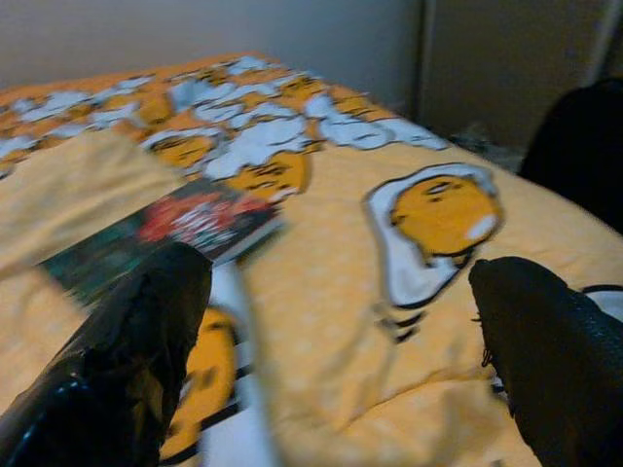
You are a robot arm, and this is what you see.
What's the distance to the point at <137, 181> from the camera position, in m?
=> roughly 0.463 metres
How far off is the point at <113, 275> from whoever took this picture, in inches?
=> roughly 13.6 inches
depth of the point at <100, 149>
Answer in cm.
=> roughly 47.2 centimetres
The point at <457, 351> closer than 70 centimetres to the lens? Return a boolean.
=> true
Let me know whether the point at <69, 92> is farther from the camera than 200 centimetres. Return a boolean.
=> false
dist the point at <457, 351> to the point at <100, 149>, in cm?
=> roughly 44.2 centimetres
